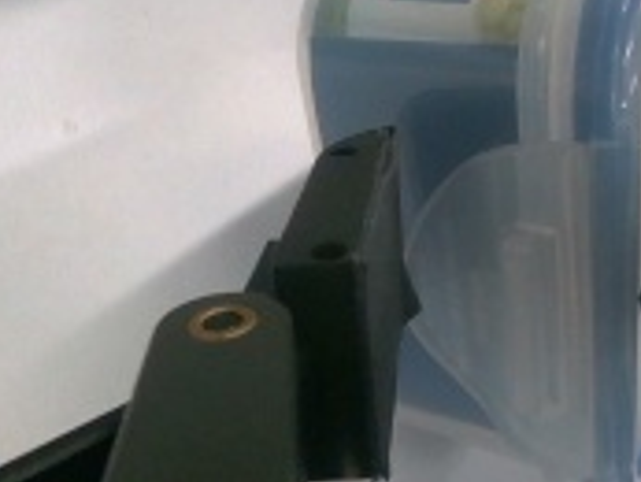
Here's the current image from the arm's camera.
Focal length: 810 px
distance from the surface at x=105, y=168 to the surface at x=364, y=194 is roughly 3 in
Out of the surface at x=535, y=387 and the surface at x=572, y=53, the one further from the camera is the surface at x=535, y=387.
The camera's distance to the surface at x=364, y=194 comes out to 4 in.
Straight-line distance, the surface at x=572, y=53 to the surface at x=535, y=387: 2 in.
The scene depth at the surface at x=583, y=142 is 4 in.
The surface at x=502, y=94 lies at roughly 4 in from the camera.
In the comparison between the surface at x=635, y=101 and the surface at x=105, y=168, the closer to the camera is the surface at x=635, y=101.
